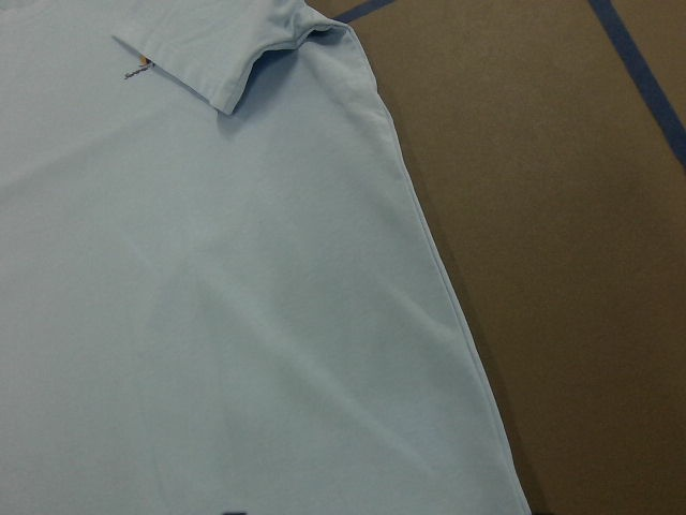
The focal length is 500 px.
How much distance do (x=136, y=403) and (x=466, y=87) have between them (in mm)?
271

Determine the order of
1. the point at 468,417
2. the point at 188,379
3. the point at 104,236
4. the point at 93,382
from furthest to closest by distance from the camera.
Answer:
1. the point at 104,236
2. the point at 93,382
3. the point at 188,379
4. the point at 468,417

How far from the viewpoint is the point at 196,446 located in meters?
0.275

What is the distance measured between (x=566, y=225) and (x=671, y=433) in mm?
102

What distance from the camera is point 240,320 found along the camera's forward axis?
0.291m

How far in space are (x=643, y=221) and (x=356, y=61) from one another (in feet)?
0.632

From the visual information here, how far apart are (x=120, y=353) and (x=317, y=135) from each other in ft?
0.607

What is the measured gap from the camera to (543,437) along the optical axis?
0.731 ft

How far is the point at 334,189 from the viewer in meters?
0.298

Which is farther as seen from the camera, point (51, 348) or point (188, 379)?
point (51, 348)

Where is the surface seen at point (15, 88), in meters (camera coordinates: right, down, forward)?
(-0.291, -0.148, 0.437)

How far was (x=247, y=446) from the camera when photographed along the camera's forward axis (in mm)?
266

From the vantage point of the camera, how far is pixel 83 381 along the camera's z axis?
0.315 metres

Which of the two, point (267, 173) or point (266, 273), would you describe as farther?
point (267, 173)

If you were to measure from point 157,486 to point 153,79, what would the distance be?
28.7 cm

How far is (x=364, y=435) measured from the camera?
24.8 cm

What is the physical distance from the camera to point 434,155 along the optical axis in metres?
0.284

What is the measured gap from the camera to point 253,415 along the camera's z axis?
27.0 centimetres

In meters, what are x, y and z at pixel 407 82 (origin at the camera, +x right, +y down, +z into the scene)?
(0.039, -0.107, 0.305)

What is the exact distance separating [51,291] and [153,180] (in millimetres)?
105

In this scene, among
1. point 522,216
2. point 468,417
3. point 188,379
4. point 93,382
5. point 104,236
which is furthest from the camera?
point 104,236

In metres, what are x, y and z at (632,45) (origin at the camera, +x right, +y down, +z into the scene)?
(0.155, -0.113, 0.265)

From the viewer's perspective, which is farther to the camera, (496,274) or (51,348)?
(51,348)
